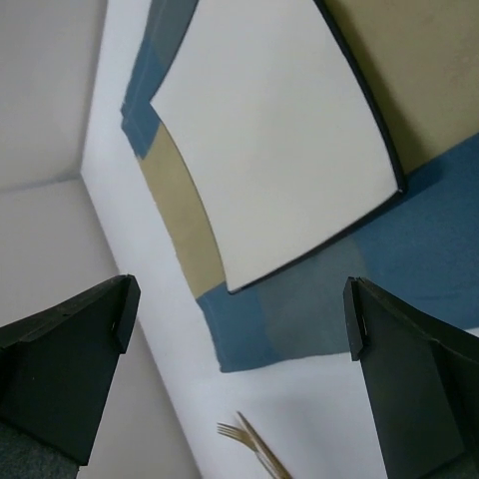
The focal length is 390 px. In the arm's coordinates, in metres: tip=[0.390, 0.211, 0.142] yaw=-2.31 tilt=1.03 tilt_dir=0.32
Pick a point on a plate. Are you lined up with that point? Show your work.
Plate: at (275, 139)
Where the gripper would land if it went straight down: (418, 222)
Offset right in the picture ≈ -0.111 m
Offset up in the picture ≈ 0.026 m
Picture right, in the arm's axes = (cos(yaw), sin(yaw)) = (cos(-2.31), sin(-2.31)) = (-0.674, -0.739)
Picture up, in the arm's axes = (-sin(yaw), cos(yaw)) = (0.739, -0.674)
Move = offset right × picture right + offset up × picture up = -0.111 × (-0.674, -0.739) + 0.026 × (0.739, -0.674) = (0.094, 0.065) m
New position = tip + move = (0.390, 0.211) + (0.094, 0.065) = (0.484, 0.276) m
Distance to move = √(0.094² + 0.065²) = 0.114 m
Lined up (within 0.02 m)? 0.114 ≥ 0.02, so no
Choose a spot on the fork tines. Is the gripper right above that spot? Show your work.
Fork tines: at (240, 434)
Where the gripper would land if it went straight down: (418, 222)
Offset right in the picture ≈ -0.190 m
Offset up in the picture ≈ -0.368 m
Picture right, in the arm's axes = (cos(yaw), sin(yaw)) = (cos(-2.31), sin(-2.31)) = (-0.674, -0.739)
Picture up, in the arm's axes = (-sin(yaw), cos(yaw)) = (0.739, -0.674)
Move = offset right × picture right + offset up × picture up = -0.190 × (-0.674, -0.739) + (-0.368) × (0.739, -0.674) = (-0.144, 0.388) m
New position = tip + move = (0.390, 0.211) + (-0.144, 0.388) = (0.246, 0.599) m
Distance to move = √((-0.144)² + 0.388²) = 0.414 m
Lined up (within 0.02 m)? 0.414 ≥ 0.02, so no
